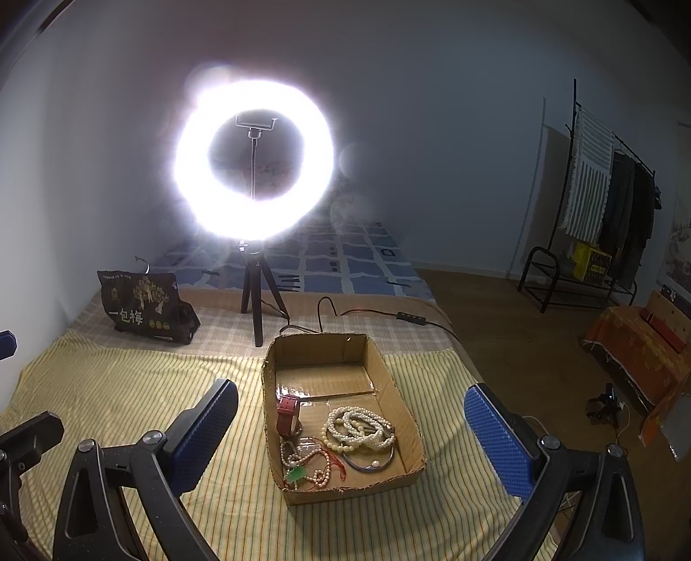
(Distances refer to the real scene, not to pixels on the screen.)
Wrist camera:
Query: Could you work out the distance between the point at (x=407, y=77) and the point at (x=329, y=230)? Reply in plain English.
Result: Straight-line distance, the point at (x=407, y=77) to the point at (x=329, y=230): 1.15 metres.
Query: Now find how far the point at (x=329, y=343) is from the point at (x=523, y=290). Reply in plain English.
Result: The actual distance between the point at (x=523, y=290) and the point at (x=329, y=343) is close to 1.94 metres.
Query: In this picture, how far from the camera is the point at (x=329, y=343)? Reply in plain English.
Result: The distance from the camera to the point at (x=329, y=343) comes out to 0.45 metres.
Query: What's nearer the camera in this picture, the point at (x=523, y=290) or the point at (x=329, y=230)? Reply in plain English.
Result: Of the point at (x=523, y=290) and the point at (x=329, y=230), the camera is closer to the point at (x=329, y=230).
